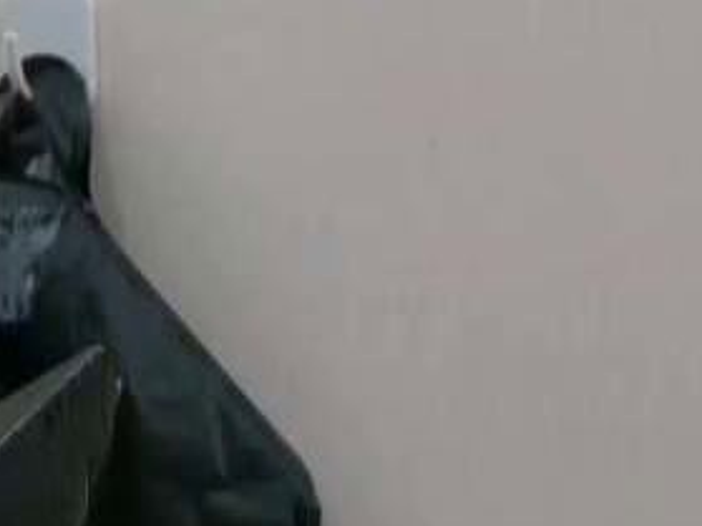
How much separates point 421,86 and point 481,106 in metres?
0.031

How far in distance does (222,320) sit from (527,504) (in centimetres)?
17.5

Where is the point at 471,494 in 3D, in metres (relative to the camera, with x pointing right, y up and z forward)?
(0.063, -0.090, 0.417)

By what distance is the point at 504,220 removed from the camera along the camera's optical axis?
0.415 m

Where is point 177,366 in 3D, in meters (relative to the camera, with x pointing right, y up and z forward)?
(-0.087, -0.040, 0.413)

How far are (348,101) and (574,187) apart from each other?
119 millimetres

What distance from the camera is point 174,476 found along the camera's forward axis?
411mm

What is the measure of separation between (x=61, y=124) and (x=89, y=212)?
35 millimetres

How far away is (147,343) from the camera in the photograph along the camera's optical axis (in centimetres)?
41.1

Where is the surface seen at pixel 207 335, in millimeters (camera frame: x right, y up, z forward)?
(-76, -30, 438)

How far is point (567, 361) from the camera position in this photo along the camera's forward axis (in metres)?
0.411

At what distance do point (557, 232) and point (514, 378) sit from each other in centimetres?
5.9

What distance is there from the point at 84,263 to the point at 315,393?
12.6 cm

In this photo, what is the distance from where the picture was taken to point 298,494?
1.348 ft

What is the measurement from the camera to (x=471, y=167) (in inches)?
16.43

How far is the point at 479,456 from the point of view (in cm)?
41.7

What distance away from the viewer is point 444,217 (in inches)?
16.51

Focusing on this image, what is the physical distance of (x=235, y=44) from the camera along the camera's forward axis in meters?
0.434
